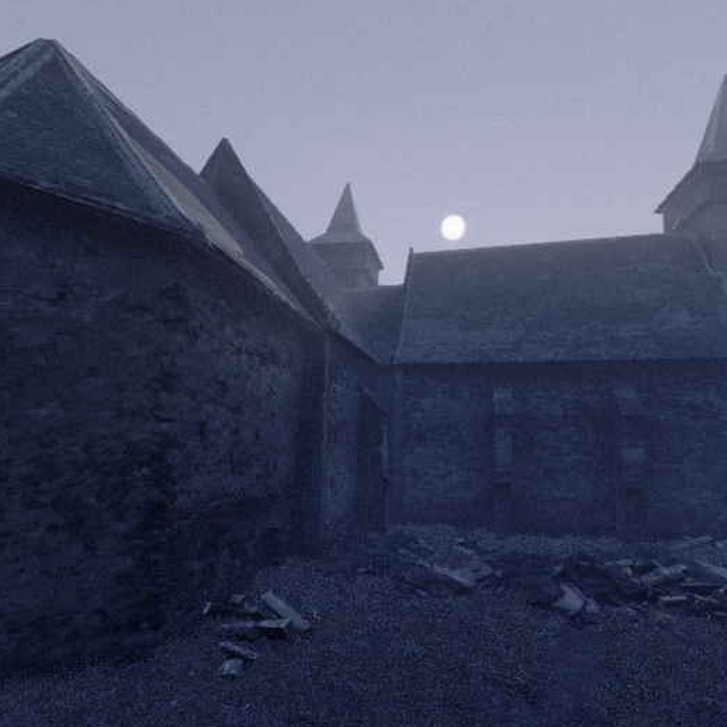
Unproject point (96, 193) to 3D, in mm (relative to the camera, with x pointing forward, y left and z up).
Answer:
(6996, 4058, 2554)

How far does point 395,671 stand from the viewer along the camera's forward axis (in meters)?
6.49

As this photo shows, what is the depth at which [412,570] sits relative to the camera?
1137cm

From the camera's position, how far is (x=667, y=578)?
10.9 meters

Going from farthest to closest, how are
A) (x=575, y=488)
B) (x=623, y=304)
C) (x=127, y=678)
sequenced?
(x=623, y=304), (x=575, y=488), (x=127, y=678)

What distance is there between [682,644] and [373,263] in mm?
24784

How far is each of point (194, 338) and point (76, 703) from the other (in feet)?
18.3

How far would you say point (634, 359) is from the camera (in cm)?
1669

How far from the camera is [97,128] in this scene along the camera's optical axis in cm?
846

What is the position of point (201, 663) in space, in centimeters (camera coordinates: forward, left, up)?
(653, 248, -460)

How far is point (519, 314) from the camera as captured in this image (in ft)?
64.8

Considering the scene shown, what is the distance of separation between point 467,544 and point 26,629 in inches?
505

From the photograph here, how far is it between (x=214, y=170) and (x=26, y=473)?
40.4 ft

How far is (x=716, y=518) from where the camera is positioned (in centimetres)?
1562

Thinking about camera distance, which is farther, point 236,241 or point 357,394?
point 357,394

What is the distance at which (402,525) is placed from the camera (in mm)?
16586

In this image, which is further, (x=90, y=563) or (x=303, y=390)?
(x=303, y=390)

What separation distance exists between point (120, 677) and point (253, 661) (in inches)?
76.1

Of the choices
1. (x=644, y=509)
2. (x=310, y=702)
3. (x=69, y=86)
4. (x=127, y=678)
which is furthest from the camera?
(x=644, y=509)

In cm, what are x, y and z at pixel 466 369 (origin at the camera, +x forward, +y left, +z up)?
(1858, -421, -29)

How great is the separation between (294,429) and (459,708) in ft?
27.3

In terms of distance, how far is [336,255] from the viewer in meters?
27.7

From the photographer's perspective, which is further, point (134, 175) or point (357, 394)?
point (357, 394)
